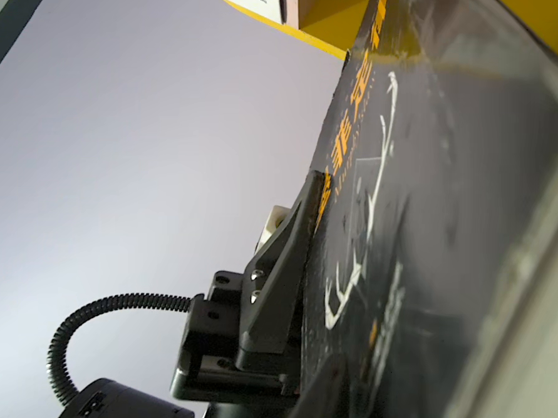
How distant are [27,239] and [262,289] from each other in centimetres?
65.2

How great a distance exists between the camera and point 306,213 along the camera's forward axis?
0.23 meters

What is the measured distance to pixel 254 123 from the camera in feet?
2.43

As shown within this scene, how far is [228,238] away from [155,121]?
21.9cm

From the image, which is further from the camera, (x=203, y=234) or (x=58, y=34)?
(x=58, y=34)

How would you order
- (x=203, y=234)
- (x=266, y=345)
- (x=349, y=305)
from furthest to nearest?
(x=203, y=234), (x=266, y=345), (x=349, y=305)

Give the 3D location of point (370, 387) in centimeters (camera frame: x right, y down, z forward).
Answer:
(2.0, 3.4, 9.2)

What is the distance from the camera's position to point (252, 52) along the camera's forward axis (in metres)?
0.75

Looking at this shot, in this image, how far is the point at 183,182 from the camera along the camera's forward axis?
2.472ft

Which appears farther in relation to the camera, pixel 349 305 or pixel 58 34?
pixel 58 34

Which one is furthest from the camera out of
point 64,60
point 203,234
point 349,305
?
point 64,60

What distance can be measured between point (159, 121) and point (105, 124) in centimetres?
8.2

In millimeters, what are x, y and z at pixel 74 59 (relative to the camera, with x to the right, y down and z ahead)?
(-325, -239, 798)

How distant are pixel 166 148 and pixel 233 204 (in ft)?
0.46

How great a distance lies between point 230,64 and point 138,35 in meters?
0.16

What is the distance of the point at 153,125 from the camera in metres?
0.77

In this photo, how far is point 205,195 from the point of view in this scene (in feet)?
2.45

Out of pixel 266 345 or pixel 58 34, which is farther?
pixel 58 34

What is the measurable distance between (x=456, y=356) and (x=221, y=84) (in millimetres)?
738

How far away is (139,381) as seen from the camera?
73.1 cm

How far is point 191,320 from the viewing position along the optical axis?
250 millimetres

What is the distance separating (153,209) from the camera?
0.76 meters

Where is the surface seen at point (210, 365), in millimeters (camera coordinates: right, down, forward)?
(-28, 68, 232)
